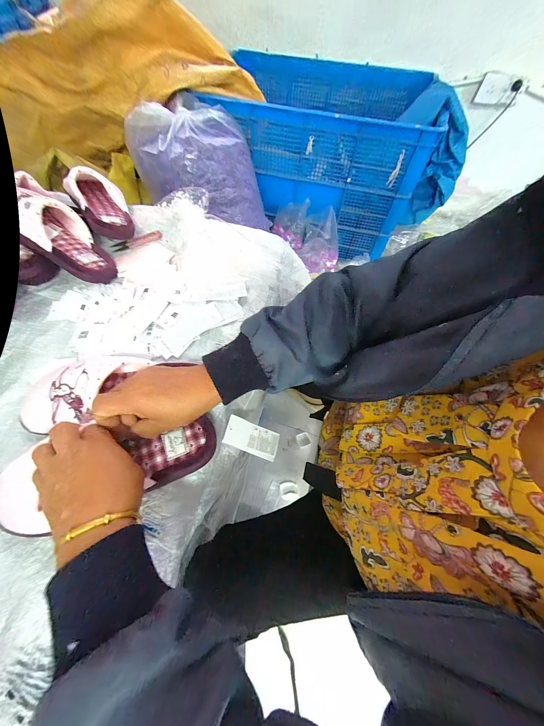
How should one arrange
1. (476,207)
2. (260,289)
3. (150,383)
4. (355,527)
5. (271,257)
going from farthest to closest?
(476,207) > (271,257) > (260,289) > (150,383) > (355,527)

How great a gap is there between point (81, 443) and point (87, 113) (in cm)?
116.0

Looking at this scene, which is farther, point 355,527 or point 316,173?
point 316,173

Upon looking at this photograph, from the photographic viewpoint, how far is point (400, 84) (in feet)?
3.436

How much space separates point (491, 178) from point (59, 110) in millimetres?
1904

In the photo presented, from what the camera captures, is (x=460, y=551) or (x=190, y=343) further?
(x=190, y=343)

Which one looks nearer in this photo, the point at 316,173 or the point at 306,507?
the point at 306,507

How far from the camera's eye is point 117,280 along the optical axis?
0.470 meters

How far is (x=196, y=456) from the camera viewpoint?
1.006 feet

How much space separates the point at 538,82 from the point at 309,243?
1144 millimetres

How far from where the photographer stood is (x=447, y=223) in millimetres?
1420

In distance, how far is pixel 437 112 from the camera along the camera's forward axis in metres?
0.849

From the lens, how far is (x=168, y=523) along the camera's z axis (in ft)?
0.962

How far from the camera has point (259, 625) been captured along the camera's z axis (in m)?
0.325

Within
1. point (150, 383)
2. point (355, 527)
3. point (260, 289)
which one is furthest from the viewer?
point (260, 289)

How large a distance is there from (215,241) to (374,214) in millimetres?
916

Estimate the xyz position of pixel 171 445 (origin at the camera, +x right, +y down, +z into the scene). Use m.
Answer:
(-0.123, 0.101, 0.311)

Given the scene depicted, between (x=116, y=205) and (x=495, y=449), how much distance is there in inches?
27.34

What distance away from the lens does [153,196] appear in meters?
0.920

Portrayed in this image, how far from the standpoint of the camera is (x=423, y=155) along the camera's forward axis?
2.965ft

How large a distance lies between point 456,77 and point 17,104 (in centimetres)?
169.0

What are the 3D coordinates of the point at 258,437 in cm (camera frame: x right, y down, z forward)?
(-2.2, 11.8, 40.2)

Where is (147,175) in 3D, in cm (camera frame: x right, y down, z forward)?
(-41.3, -62.1, 83.9)
